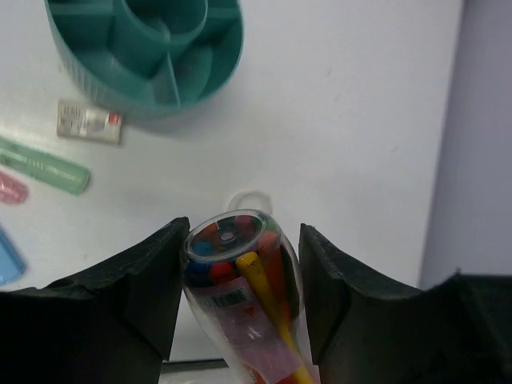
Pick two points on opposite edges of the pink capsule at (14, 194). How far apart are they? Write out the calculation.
Physical span ≈ 2.2 cm
Edge pixels: (14, 178), (14, 204)
Span in the image = 204 − 178 = 26 px
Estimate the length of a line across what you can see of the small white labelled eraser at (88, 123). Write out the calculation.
Physical span ≈ 3.1 cm
Edge pixels: (86, 139), (91, 105)
Span in the image = √((91 − 86)² + (139 − 105)²) = 34 px
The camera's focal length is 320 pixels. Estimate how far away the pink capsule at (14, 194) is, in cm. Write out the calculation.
Depth = focal length × physical span / span in the image = 320 × 2.2 / 26 = 27.1 cm
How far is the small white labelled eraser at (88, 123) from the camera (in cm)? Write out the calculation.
Depth = focal length × physical span / span in the image = 320 × 3.1 / 34 = 29.2 cm
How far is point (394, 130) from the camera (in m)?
0.522
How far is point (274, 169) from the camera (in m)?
0.408
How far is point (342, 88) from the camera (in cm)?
46.1
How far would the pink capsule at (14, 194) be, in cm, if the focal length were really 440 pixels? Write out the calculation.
Depth = focal length × physical span / span in the image = 440 × 2.2 / 26 = 37.2 cm
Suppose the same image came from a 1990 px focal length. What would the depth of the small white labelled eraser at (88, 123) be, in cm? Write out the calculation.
Depth = focal length × physical span / span in the image = 1990 × 3.1 / 34 = 181.4 cm
